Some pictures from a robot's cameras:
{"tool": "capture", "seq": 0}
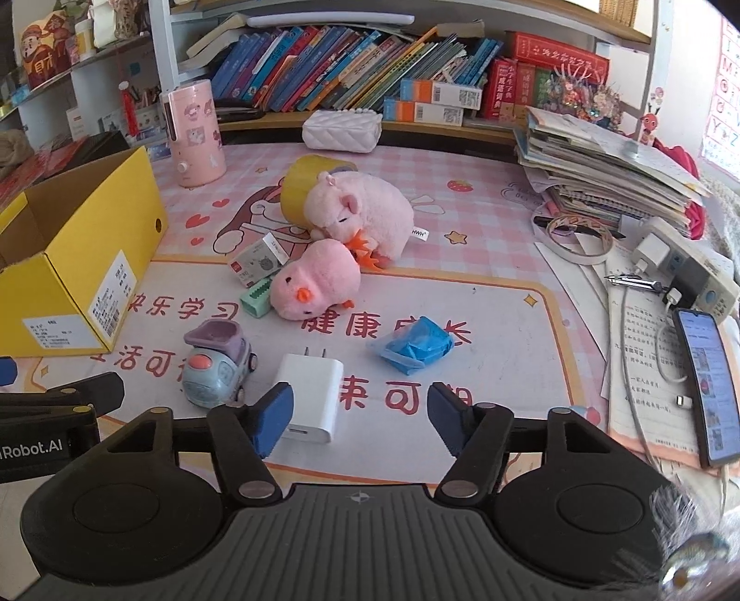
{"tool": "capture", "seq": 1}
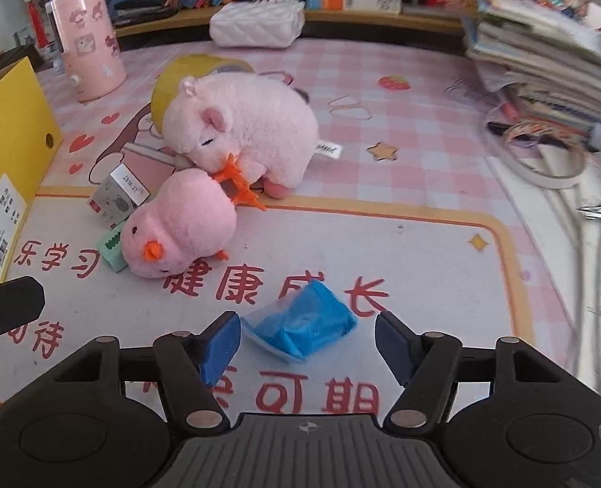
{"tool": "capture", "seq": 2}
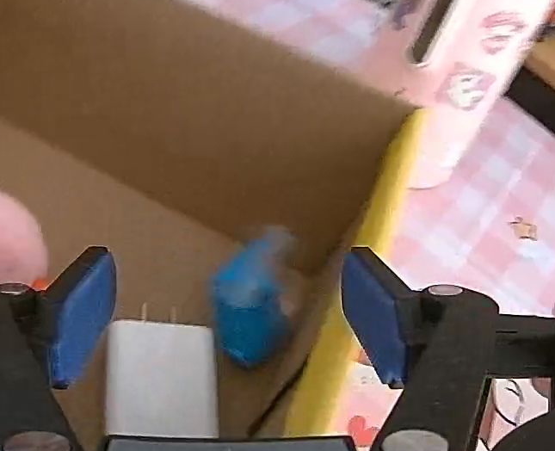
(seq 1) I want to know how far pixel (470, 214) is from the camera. Somewhere near 23.1 centimetres.
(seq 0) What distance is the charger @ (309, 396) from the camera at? Close to 20.3 centimetres.
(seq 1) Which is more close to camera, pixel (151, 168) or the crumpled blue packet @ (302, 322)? The crumpled blue packet @ (302, 322) is in front.
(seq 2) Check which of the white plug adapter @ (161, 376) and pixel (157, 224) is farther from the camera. Farther: pixel (157, 224)
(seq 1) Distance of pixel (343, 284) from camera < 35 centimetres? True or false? true
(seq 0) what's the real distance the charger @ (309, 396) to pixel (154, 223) roughly 30.5 centimetres
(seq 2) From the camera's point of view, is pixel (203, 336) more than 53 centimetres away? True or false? false
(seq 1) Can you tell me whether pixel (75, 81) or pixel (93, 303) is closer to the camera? Pixel (93, 303) is nearer.
